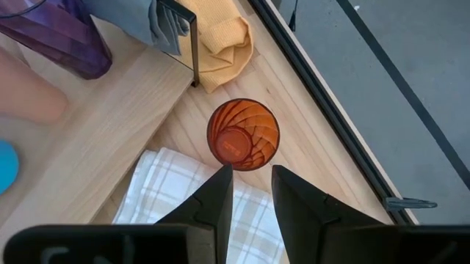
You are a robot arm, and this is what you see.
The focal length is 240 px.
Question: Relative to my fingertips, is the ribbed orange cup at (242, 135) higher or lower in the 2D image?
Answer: In the 2D image, the ribbed orange cup at (242, 135) appears higher than the fingertips.

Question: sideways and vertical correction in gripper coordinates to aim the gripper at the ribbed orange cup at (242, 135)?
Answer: Move the gripper 0.4 centimeters to the right and 8.6 centimeters down.

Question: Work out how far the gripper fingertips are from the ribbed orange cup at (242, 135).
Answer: The gap is 28.7 centimeters.

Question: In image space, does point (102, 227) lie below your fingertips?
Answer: Yes.

